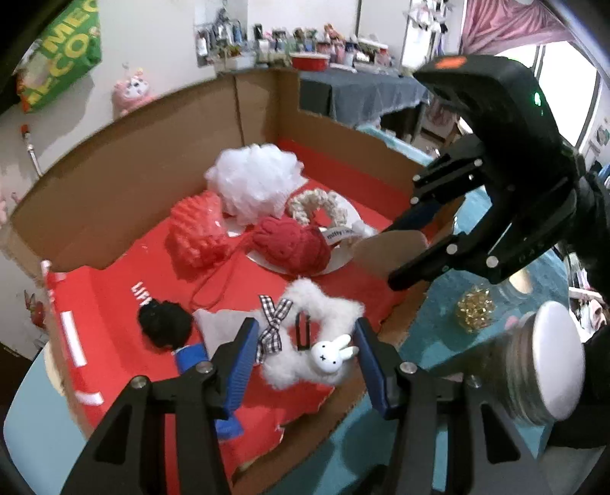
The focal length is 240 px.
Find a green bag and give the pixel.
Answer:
[61,57]

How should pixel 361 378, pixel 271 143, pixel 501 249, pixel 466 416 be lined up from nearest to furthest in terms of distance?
1. pixel 466 416
2. pixel 501 249
3. pixel 361 378
4. pixel 271 143

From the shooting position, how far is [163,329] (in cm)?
14.0

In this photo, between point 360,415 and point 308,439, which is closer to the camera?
point 308,439

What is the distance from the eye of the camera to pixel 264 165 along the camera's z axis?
204 mm

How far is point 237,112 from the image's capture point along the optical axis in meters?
0.227

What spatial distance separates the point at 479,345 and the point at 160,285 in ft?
0.835

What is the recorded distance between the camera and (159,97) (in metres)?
0.144

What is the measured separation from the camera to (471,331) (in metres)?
0.177

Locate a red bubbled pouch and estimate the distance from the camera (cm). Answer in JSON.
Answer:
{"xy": [196, 236], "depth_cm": 17.1}

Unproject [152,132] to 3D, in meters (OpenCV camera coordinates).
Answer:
(-0.148, -0.127, 0.163)

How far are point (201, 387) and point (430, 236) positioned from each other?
25.4 centimetres

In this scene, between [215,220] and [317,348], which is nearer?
[317,348]

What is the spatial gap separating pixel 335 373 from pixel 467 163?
174mm

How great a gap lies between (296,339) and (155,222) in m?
0.223

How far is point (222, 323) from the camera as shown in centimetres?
15.8

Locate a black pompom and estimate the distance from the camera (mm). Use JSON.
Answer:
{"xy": [164, 324], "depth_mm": 142}

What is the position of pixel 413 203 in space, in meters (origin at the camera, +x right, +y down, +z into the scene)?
(0.082, -0.046, 0.160)

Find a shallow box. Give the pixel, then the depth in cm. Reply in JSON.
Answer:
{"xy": [126, 179], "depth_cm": 16.9}

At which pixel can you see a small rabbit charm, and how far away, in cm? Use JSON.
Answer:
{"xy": [327, 357], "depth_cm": 9.4}

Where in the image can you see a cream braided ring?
[311,204]

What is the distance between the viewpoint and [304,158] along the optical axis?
296mm

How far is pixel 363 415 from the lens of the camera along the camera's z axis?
142 millimetres
